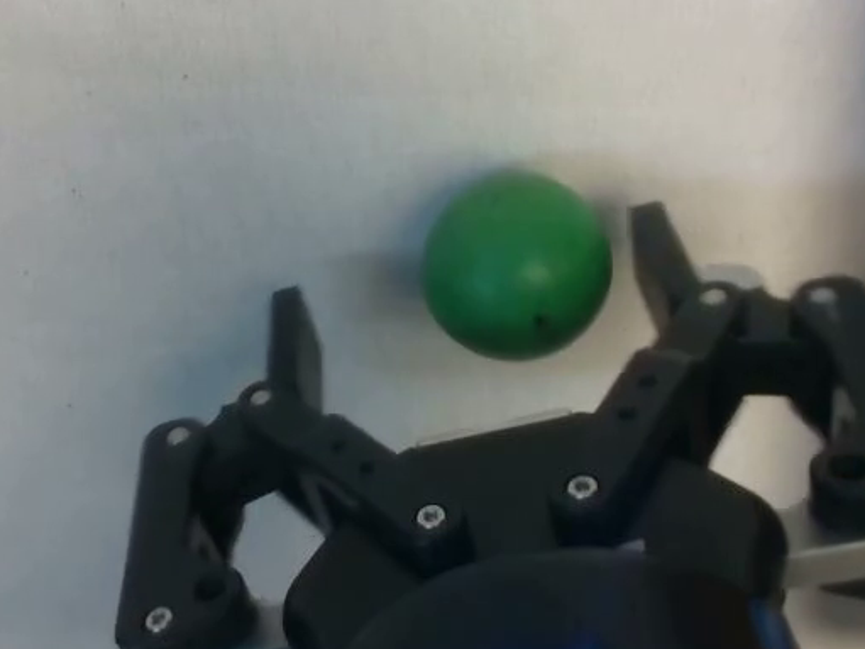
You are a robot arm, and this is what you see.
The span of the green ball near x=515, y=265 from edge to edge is 4.2 cm.
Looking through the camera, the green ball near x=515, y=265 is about 22.3 cm away.
